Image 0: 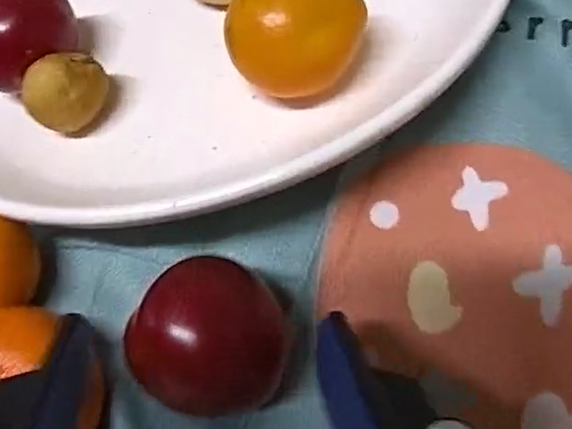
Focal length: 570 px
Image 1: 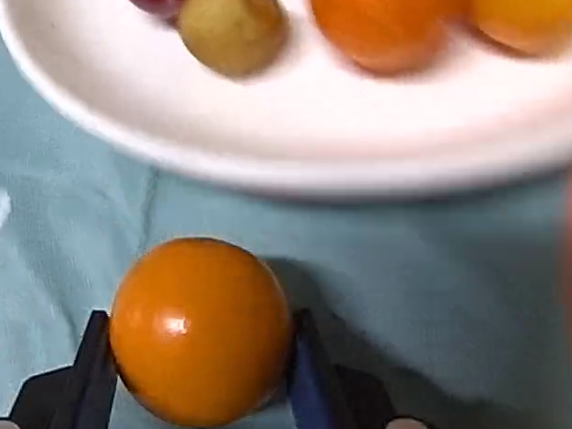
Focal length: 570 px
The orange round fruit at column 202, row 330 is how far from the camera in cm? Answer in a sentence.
The camera is 9.8 centimeters from the orange round fruit at column 202, row 330.
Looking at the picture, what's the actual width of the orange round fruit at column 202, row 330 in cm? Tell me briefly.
Around 3.6 centimeters, I'd say.
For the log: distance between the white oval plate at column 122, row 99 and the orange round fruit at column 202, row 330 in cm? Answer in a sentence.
It comes to 7.6 centimeters.
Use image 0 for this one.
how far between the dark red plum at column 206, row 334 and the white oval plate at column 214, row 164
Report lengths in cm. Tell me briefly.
About 6.1 centimeters apart.
